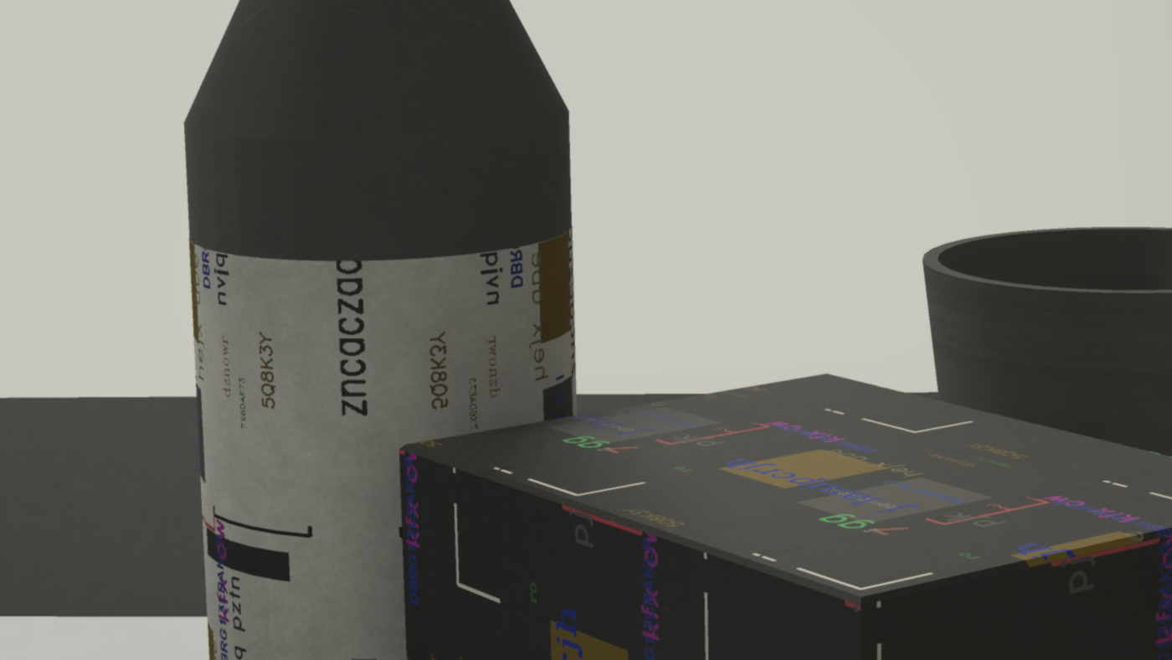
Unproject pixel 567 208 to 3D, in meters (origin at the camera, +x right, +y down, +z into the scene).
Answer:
(-0.003, -0.021, 0.507)

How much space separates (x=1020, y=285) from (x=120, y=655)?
25.0cm

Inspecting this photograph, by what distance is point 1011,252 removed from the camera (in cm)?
60.5

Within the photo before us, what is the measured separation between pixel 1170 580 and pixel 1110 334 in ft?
0.458

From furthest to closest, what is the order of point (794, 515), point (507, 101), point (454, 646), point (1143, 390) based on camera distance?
point (1143, 390) > point (507, 101) > point (454, 646) > point (794, 515)

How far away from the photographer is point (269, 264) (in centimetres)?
48.6

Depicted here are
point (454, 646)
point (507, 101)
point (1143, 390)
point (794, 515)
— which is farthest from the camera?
point (1143, 390)

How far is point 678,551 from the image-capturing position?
0.404 meters

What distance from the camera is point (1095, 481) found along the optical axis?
1.411 ft

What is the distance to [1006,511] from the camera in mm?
414

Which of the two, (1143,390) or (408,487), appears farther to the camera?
(1143,390)

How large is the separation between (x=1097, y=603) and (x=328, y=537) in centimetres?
14.7

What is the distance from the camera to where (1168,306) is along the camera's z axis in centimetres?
53.5

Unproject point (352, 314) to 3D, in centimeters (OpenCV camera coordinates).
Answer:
(-3.9, -0.3, 48.3)

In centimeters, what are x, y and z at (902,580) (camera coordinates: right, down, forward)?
(4.1, 3.2, 38.0)

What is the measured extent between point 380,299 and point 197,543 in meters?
3.686

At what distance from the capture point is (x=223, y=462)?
1.645ft

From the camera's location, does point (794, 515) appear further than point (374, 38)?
No

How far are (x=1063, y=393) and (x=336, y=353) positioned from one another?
14.4cm

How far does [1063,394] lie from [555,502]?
0.491ft

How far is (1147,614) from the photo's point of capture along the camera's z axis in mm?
402

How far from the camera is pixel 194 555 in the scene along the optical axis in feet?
13.312

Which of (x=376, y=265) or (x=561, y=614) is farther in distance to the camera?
(x=376, y=265)
